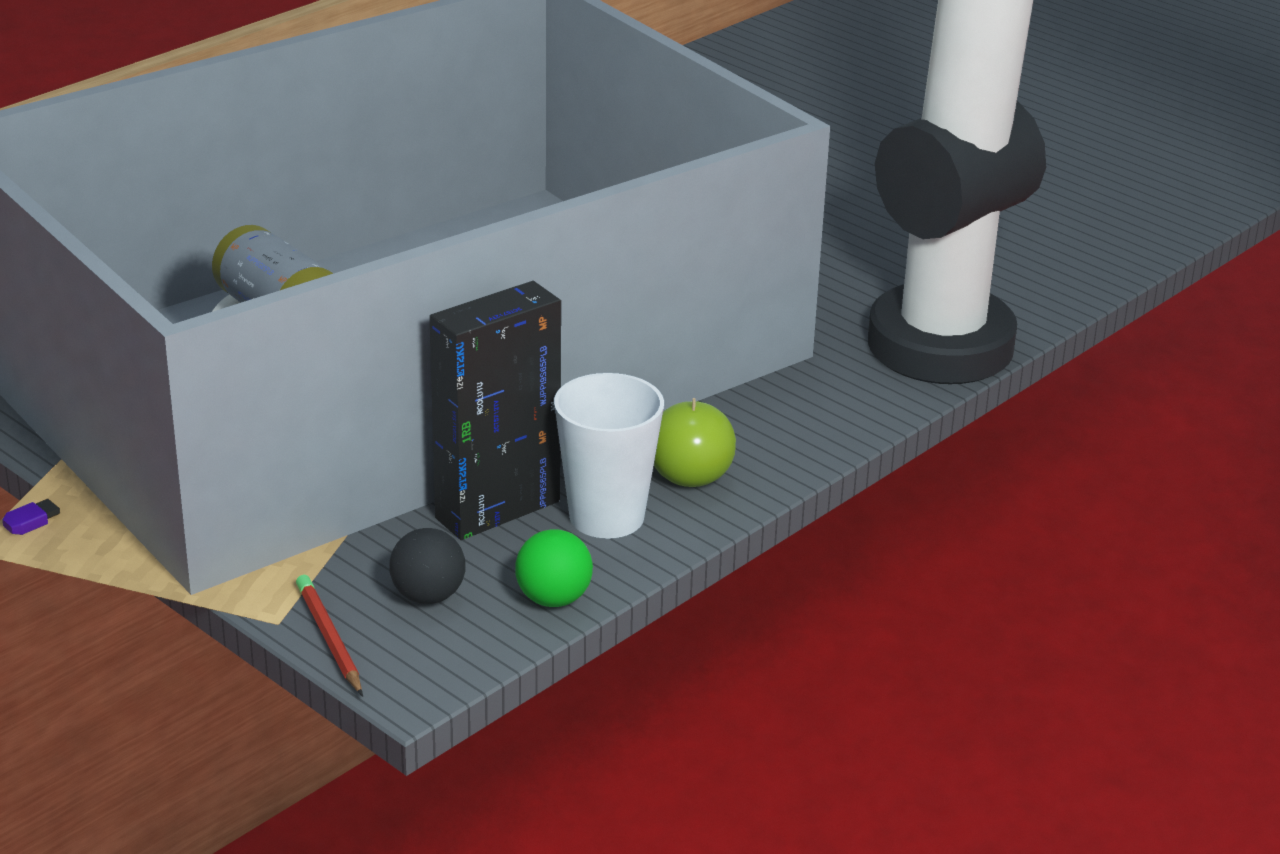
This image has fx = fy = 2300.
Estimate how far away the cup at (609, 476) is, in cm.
176.7
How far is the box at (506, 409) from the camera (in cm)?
179.1
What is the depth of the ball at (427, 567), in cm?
165.6
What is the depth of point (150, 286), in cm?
201.7
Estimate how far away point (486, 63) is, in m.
2.133
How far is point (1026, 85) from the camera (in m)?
2.493
